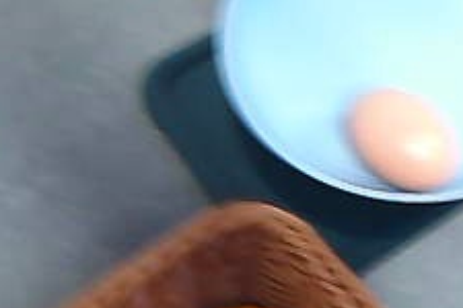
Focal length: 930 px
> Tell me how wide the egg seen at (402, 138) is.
0.044 m
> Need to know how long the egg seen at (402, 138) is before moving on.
0.063 m
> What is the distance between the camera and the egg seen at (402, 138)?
0.456 m
